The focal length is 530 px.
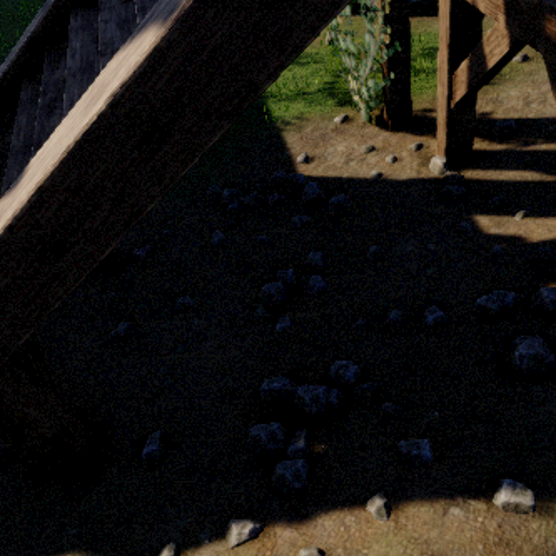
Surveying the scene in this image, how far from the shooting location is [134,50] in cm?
259

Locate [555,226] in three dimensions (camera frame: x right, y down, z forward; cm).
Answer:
(304, -54, 581)

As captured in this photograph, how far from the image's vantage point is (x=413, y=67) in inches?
360

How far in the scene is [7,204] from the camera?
117 inches

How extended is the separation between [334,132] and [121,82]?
21.3ft

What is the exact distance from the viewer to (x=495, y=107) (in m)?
8.17

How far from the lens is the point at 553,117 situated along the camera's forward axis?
298 inches

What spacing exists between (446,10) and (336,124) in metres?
2.96

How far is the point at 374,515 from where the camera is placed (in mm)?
3114

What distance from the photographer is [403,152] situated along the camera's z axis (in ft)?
25.7

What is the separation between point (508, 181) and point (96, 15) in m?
4.91

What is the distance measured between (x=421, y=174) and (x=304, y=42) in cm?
507

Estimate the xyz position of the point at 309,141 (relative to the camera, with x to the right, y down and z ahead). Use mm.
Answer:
(525, -2094, 8640)

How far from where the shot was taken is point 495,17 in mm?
5201

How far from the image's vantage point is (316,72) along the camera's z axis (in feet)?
32.0

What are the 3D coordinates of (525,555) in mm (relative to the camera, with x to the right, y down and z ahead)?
(1382, 1548, 2777)
